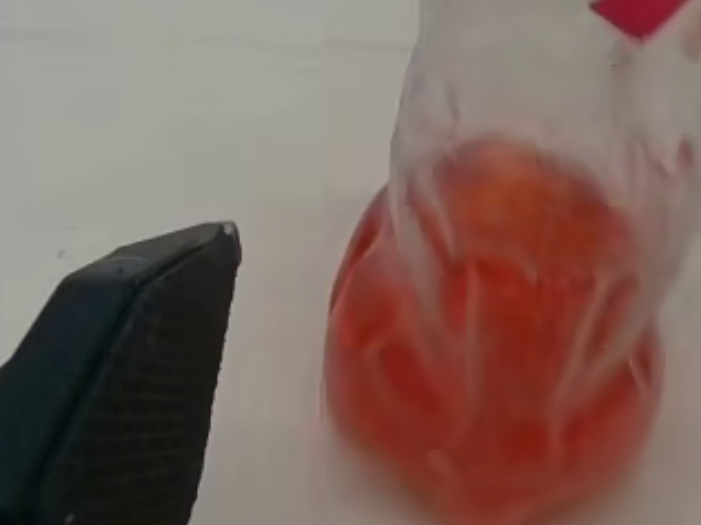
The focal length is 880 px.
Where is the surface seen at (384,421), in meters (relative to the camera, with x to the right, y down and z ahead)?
(0.005, 0.022, 0.127)

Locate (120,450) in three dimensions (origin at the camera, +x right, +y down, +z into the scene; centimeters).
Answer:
(-1.8, 1.5, 7.3)

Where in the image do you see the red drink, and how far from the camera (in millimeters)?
(495, 373), 119 millimeters

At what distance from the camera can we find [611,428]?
0.420 feet

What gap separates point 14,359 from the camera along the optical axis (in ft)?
0.236

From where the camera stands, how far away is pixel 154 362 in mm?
79

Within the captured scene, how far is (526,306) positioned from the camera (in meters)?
0.108

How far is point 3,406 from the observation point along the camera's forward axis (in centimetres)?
6.8

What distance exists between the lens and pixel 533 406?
12.3 cm

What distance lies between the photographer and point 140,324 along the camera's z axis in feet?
0.251

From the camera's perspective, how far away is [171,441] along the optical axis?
8.3cm
